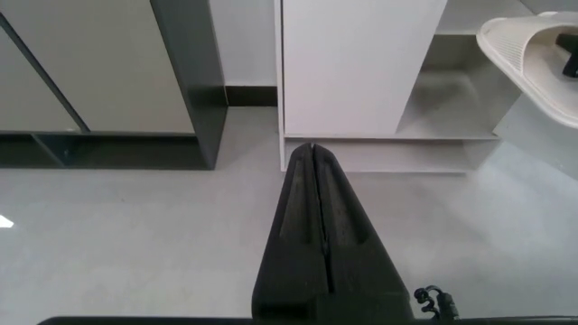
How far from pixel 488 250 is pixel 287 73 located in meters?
0.650

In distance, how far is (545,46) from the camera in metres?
0.401

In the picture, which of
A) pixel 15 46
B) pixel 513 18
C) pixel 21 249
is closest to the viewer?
pixel 513 18

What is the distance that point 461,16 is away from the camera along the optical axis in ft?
1.972

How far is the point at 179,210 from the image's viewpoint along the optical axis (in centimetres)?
78.0

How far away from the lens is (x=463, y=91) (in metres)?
0.797

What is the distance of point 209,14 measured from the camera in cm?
76.7

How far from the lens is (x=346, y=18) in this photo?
1.679ft

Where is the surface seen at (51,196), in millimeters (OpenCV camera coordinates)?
(-648, 78, 801)

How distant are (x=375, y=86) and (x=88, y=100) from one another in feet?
2.043

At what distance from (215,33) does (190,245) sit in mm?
580

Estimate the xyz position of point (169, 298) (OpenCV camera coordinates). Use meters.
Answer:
(-0.265, 0.294, 0.660)

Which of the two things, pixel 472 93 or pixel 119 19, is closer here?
pixel 119 19

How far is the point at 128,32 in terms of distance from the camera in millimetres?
527

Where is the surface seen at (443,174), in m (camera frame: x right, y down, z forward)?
(0.461, 0.021, 0.864)

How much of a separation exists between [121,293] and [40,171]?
47.3cm

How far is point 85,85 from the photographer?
614 millimetres

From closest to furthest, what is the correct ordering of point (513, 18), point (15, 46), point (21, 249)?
point (513, 18) → point (15, 46) → point (21, 249)

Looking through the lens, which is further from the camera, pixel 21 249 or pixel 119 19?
pixel 21 249

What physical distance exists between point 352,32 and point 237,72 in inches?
19.38

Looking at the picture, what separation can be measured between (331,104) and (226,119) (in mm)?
430

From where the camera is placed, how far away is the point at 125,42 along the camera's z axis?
540mm
